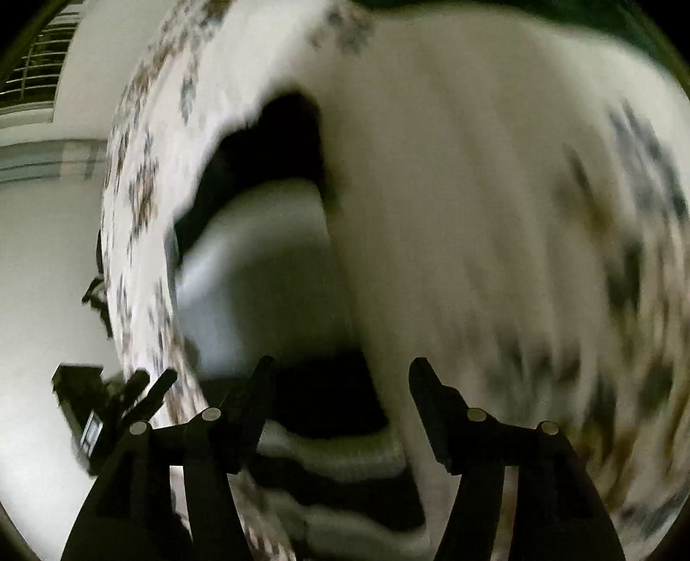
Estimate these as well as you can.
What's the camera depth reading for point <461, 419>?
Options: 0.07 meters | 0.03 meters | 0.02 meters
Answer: 0.07 meters
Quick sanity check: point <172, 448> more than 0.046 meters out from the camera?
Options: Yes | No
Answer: Yes
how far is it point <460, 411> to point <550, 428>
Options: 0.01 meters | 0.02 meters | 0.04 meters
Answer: 0.04 meters
